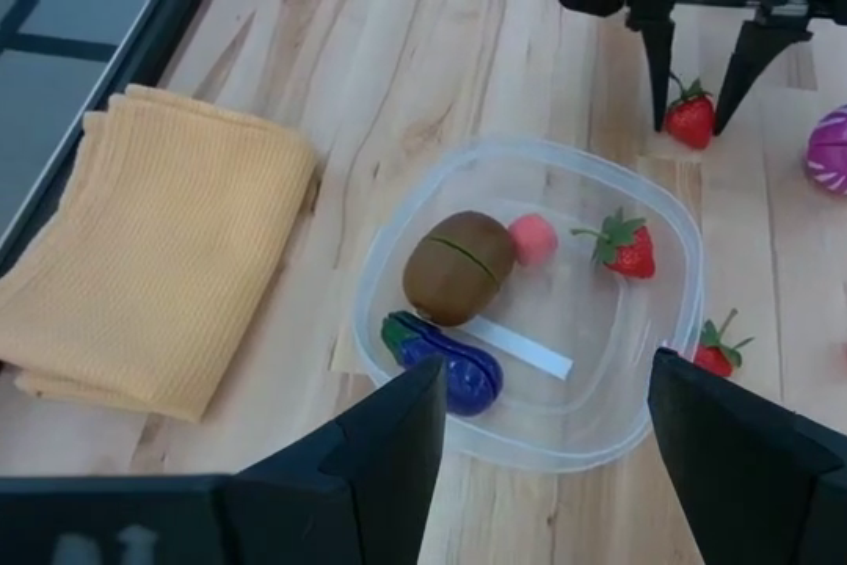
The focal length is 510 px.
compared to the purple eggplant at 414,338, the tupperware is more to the right in this shot.
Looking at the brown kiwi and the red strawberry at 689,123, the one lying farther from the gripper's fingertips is the red strawberry.
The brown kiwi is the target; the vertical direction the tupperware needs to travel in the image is up.
